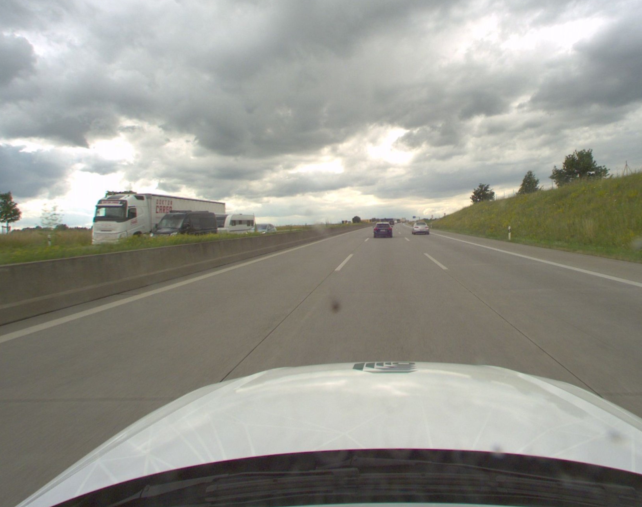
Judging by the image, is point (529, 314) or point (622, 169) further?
point (622, 169)

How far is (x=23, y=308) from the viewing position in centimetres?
721

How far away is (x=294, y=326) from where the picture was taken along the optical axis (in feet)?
19.3

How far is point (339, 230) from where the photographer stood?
164 feet

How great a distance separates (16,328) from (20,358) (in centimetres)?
185

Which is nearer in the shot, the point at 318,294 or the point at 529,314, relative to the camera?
the point at 529,314

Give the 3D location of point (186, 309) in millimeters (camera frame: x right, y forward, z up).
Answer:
(-2308, 7360, -960)

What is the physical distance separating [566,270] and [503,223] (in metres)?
33.5

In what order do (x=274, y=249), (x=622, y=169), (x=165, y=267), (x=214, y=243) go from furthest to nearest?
(x=622, y=169) > (x=274, y=249) > (x=214, y=243) > (x=165, y=267)

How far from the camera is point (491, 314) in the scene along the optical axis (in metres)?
5.86

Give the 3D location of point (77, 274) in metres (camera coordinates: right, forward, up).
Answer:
(-4.71, 8.45, -0.36)

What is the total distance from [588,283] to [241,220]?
33.5 m

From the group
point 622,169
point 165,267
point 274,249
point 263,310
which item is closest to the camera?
point 263,310

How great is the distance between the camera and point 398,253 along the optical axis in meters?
17.8

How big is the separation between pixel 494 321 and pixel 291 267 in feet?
28.8

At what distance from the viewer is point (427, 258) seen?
49.1ft

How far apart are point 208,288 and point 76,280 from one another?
250 cm

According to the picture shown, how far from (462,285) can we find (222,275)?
7.00 metres

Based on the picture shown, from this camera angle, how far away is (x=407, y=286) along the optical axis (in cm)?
878

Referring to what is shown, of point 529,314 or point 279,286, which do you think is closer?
point 529,314

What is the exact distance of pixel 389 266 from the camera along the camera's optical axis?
13.0 m

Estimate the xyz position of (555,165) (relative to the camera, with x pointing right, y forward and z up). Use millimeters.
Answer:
(34105, 49653, 12391)

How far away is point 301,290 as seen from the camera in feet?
28.9
